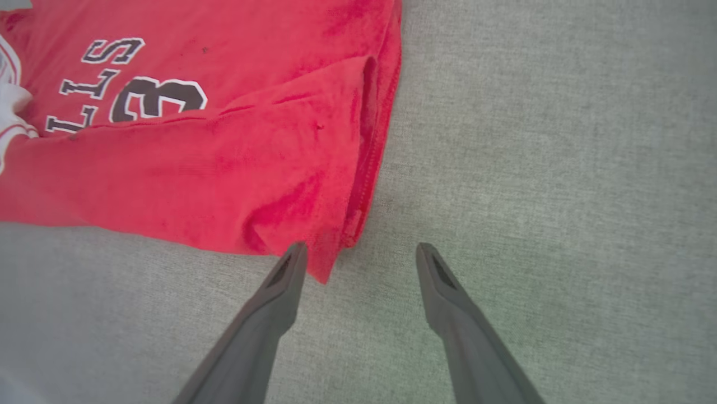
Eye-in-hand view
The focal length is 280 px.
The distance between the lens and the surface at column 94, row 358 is 191 mm.
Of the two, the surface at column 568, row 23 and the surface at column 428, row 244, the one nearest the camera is the surface at column 428, row 244.
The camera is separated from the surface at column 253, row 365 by 63 mm.
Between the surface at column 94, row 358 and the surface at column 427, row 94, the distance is 288 mm.
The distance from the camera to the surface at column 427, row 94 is 153 mm.
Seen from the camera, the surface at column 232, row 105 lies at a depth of 162 mm.
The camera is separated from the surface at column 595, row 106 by 135 mm.
